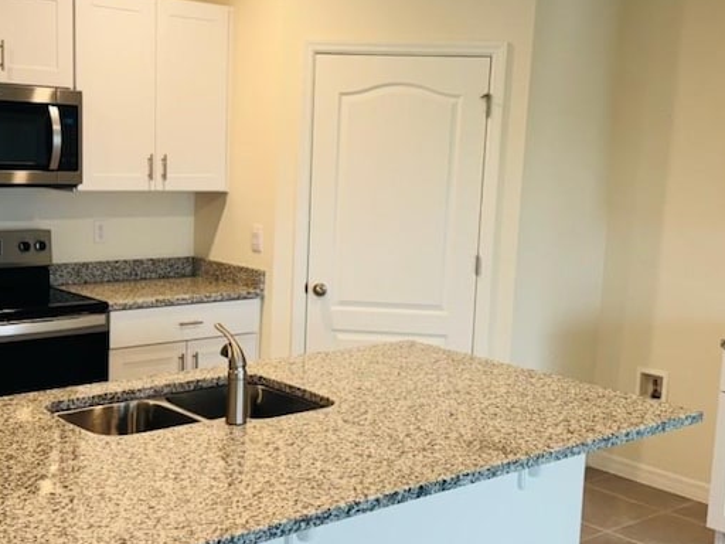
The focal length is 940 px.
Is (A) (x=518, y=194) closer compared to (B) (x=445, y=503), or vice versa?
(B) (x=445, y=503)

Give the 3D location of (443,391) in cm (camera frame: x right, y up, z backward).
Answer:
(22, -33, -265)

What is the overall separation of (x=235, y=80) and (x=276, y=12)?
1.39 ft

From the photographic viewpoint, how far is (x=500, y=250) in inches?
169

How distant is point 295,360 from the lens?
2.93 metres

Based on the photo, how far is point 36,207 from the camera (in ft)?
13.8

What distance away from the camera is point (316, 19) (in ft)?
13.8

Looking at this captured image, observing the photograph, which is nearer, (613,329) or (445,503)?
(445,503)

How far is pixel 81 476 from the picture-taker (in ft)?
5.99

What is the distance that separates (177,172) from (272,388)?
6.57ft

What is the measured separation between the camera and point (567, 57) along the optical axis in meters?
4.40

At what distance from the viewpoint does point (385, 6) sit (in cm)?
417

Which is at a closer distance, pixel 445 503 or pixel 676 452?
pixel 445 503

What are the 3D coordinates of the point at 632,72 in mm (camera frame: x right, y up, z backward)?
(1284, 955, -4658)

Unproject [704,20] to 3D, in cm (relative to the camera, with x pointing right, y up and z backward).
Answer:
(153, 113, -440)

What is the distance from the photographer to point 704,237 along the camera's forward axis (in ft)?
14.6

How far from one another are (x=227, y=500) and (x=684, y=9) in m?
3.61

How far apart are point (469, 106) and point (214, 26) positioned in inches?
49.4

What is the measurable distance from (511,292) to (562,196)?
56 cm

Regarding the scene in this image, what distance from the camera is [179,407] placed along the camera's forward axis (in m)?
2.51

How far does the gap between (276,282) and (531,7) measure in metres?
1.64
